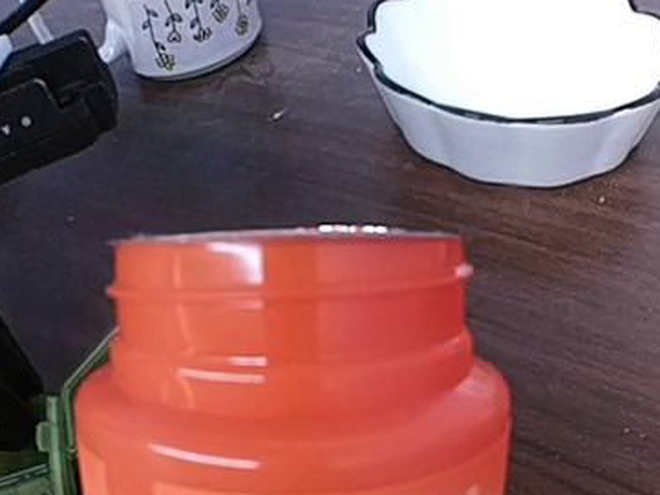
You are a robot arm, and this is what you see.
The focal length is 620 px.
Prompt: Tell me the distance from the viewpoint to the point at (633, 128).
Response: Looks like 0.218 metres.

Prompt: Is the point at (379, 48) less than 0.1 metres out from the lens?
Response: nope

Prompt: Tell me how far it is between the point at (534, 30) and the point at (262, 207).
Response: Approximately 0.166 metres.

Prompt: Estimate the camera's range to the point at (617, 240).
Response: 0.220 metres, roughly.

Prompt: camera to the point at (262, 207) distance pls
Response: 0.260 metres or so.

